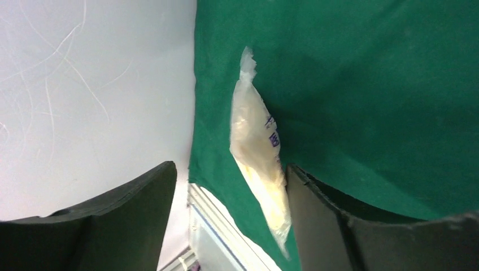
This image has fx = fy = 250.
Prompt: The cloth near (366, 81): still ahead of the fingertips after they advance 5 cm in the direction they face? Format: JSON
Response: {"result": false}

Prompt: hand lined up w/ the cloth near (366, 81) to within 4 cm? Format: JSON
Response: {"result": false}

